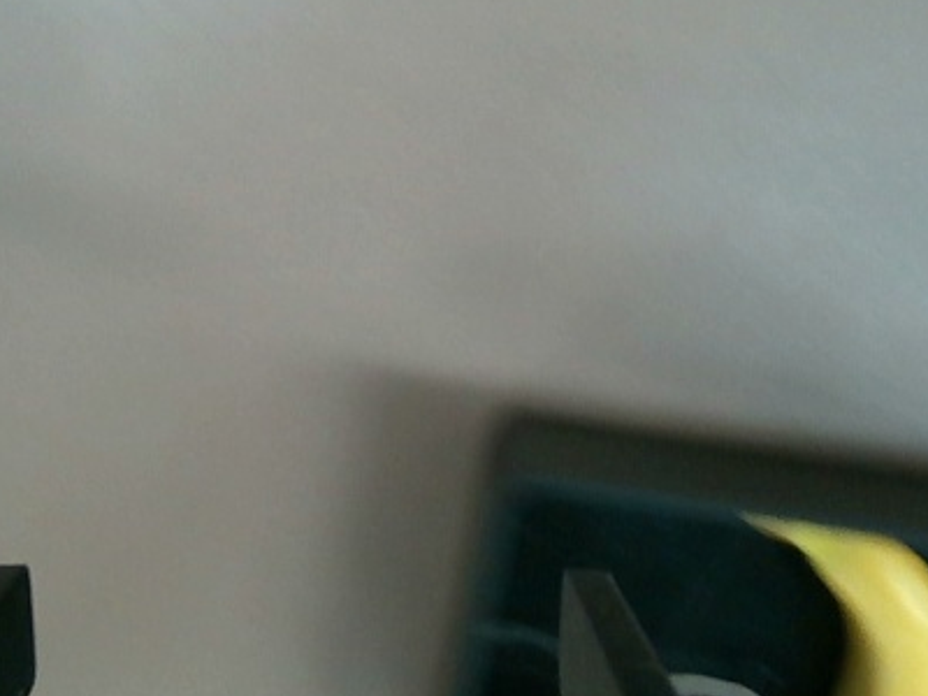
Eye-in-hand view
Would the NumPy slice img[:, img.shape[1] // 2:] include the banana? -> yes
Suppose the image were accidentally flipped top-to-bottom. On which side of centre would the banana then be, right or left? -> right
